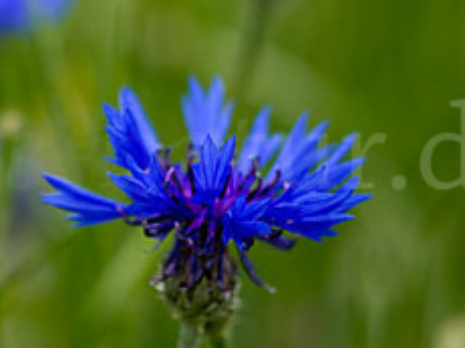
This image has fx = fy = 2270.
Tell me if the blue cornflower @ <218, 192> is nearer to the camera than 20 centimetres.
no
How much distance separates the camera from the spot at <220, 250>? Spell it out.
twenty-nine centimetres
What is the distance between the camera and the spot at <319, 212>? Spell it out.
twenty-eight centimetres
